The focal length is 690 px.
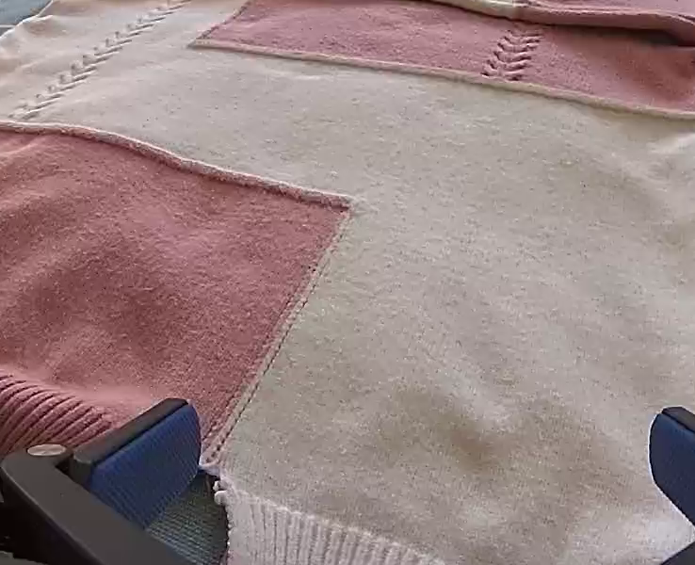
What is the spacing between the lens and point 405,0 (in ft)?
1.32

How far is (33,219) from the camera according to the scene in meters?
0.28

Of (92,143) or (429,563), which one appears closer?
(429,563)

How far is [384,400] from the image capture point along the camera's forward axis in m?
0.21

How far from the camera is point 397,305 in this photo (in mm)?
236

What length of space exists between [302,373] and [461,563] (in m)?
0.08

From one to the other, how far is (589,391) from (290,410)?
3.62 inches

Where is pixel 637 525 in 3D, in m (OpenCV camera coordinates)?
(0.078, 0.068, 0.174)

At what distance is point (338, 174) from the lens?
0.949ft

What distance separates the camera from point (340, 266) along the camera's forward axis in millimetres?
252

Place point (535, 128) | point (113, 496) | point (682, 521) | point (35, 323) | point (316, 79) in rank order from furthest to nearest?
1. point (316, 79)
2. point (535, 128)
3. point (35, 323)
4. point (682, 521)
5. point (113, 496)

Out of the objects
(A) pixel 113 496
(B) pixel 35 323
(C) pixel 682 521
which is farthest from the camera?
(B) pixel 35 323

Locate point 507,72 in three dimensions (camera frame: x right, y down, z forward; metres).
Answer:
(0.078, -0.104, 0.331)

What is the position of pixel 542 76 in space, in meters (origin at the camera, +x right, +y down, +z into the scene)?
(0.095, -0.102, 0.327)

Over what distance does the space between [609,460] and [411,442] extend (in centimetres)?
5.9

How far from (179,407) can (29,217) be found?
0.19 m

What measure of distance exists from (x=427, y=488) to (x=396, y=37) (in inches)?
10.15

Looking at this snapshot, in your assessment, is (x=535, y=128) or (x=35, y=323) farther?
(x=535, y=128)

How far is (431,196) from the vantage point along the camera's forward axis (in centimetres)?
27.8

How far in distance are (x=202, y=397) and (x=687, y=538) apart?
0.15 metres

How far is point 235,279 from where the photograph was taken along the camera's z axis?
25.1 cm

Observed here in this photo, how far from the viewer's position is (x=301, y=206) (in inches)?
10.93

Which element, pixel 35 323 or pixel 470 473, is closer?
pixel 470 473
